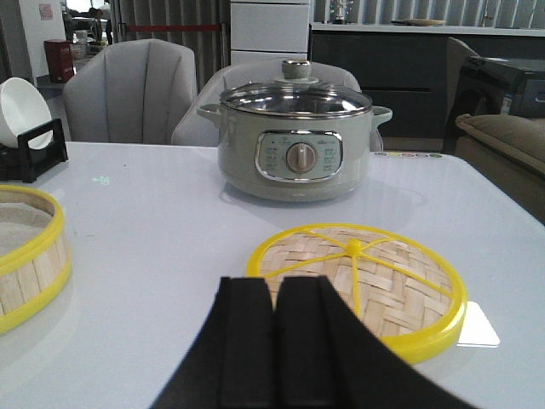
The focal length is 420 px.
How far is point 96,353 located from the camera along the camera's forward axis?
351 millimetres

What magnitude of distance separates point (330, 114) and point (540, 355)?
0.353m

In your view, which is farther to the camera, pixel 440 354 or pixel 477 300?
pixel 477 300

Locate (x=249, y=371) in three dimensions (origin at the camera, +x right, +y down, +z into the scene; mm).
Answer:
(-4, 34, 81)

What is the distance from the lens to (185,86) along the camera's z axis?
1369 millimetres

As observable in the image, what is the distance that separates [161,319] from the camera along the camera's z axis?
1.284 feet

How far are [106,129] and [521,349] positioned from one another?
144.5 cm

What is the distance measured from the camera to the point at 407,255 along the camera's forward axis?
0.453 m

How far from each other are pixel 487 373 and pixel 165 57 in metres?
1.365

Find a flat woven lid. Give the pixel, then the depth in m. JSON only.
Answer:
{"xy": [358, 281], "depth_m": 0.392}

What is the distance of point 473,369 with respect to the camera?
347 millimetres

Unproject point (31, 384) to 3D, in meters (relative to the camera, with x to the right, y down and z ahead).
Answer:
(-0.180, 0.144, 0.320)

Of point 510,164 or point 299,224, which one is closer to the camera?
point 299,224

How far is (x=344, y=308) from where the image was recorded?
0.330ft

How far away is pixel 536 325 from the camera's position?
400 millimetres

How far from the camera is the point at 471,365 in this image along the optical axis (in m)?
0.350

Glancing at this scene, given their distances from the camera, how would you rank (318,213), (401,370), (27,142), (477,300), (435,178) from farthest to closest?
(435,178), (27,142), (318,213), (477,300), (401,370)

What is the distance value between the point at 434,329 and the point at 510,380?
6.6 cm
